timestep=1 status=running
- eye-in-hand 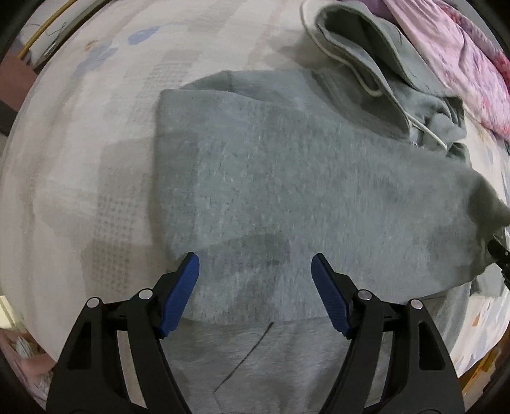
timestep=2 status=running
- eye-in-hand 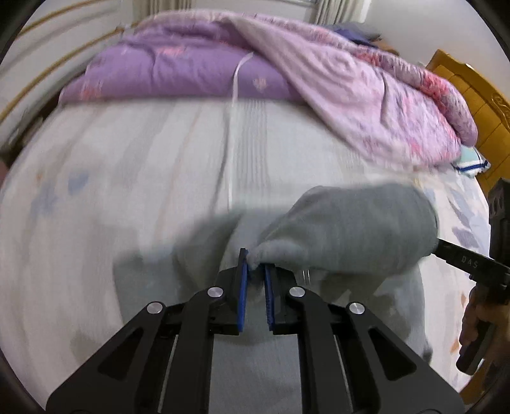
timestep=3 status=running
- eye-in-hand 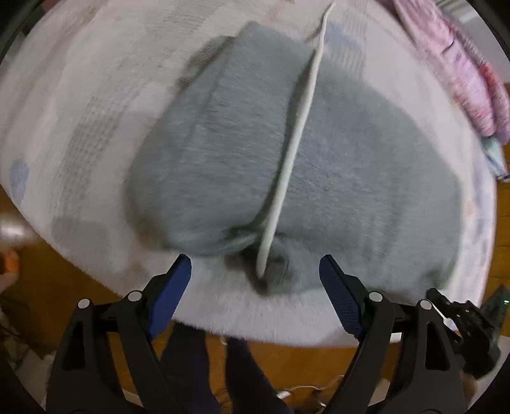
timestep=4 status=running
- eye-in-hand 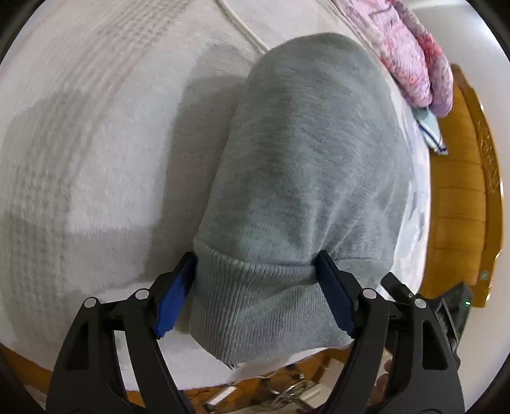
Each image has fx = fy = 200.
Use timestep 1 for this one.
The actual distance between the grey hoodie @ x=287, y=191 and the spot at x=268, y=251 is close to 51 millimetres.
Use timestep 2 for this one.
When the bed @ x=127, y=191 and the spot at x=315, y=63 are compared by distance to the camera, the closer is the bed @ x=127, y=191.
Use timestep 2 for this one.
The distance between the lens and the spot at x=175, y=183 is 278 millimetres.
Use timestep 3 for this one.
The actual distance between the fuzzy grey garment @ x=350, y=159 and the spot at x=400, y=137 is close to 101 millimetres.
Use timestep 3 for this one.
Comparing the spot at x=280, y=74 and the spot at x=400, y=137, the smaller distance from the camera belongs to the spot at x=280, y=74.
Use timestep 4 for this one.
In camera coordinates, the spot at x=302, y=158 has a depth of 90 millimetres.
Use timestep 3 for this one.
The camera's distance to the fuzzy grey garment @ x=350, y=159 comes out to 156 millimetres.
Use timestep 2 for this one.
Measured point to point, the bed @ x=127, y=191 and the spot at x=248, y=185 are 193 millimetres apart.
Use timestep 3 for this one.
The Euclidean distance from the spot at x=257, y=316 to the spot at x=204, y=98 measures 192 millimetres.
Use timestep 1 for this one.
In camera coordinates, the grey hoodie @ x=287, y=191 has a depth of 159 millimetres.
